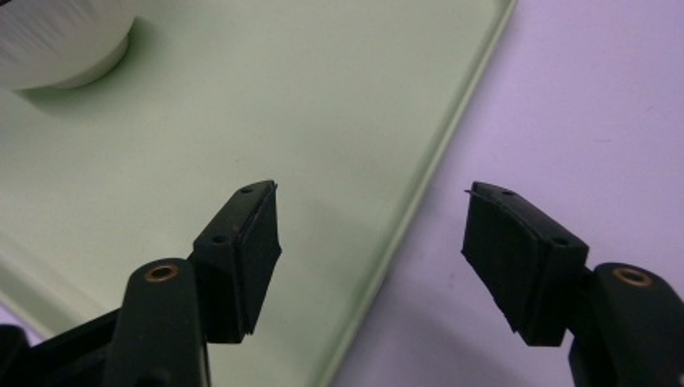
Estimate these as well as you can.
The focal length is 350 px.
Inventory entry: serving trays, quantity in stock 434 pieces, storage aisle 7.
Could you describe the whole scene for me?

A pale green tray with a raised rim lies on a light purple surface. Part of a whitish, rounded object like a bowl sits on it at the upper left. Two black gripper fingers reach in from the bottom of the view.

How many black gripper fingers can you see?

There are two black gripper fingers.

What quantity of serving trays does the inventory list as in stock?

434 pieces

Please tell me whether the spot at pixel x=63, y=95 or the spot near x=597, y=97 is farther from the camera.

The spot at pixel x=63, y=95.

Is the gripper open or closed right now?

It's open.

